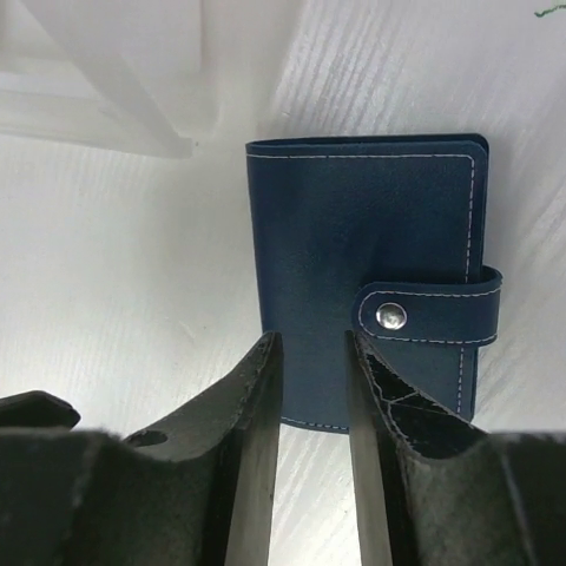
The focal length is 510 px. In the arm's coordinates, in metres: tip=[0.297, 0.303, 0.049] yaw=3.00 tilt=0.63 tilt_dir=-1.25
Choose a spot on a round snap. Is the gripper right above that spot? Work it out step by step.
Round snap: pixel (390, 315)
Spot straight below the gripper: (333, 314)
Gap right in the picture ~ 0.020 m
Gap up in the picture ~ 0.004 m
Picture right, in the arm's axes = (cos(yaw), sin(yaw)) = (cos(3.00), sin(3.00)) = (-0.990, 0.141)
Picture up, in the arm's axes = (-sin(yaw), cos(yaw)) = (-0.141, -0.990)
Move = gap right * picture right + gap up * picture up = 0.020 * (-0.990, 0.141) + 0.004 * (-0.141, -0.990) = (-0.020, -0.001) m
New position = tip + move = (0.297, 0.303) + (-0.020, -0.001) = (0.277, 0.302) m
Length of the move = sqrt((-0.020)**2 + (-0.001)**2) = 0.02002 m
Lined up (within 0.02 m)? 0.02002 >= 0.02, so no
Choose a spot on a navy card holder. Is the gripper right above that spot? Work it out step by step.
Navy card holder: pixel (366, 203)
Spot straight below the gripper: (333, 314)
Gap right in the picture ~ 0.011 m
Gap up in the picture ~ 0.038 m
Picture right, in the arm's axes = (cos(yaw), sin(yaw)) = (cos(3.00), sin(3.00)) = (-0.990, 0.141)
Picture up, in the arm's axes = (-sin(yaw), cos(yaw)) = (-0.141, -0.990)
Move = gap right * picture right + gap up * picture up = 0.011 * (-0.990, 0.141) + 0.038 * (-0.141, -0.990) = (-0.016, -0.036) m
New position = tip + move = (0.297, 0.303) + (-0.016, -0.036) = (0.281, 0.267) m
Length of the move = sqrt((-0.016)**2 + (-0.036)**2) = 0.039 m
Lined up (within 0.02 m)? 0.039 >= 0.02, so no
